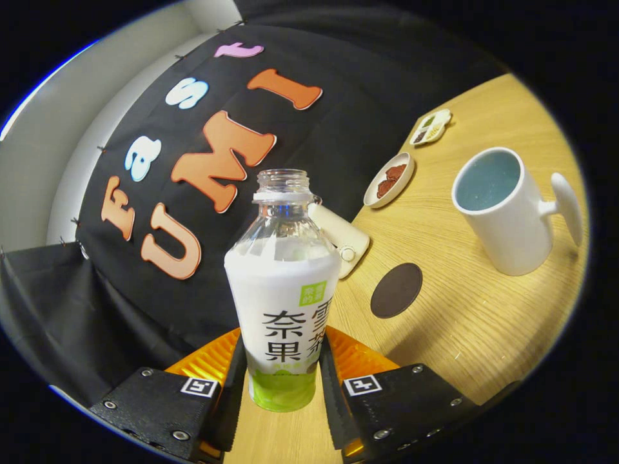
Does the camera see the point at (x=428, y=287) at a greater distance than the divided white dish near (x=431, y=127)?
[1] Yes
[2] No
[2] No
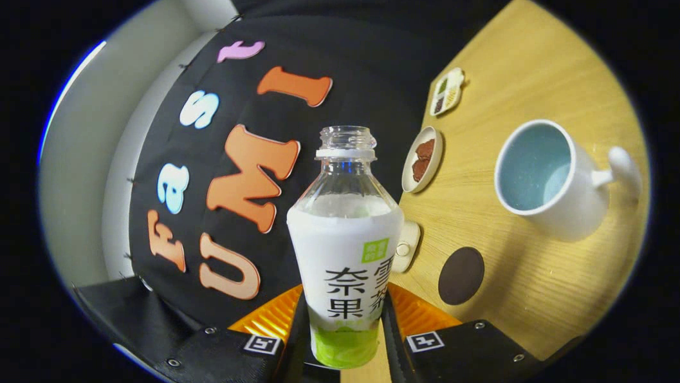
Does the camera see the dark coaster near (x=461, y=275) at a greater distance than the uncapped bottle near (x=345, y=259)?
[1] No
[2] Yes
[2] Yes
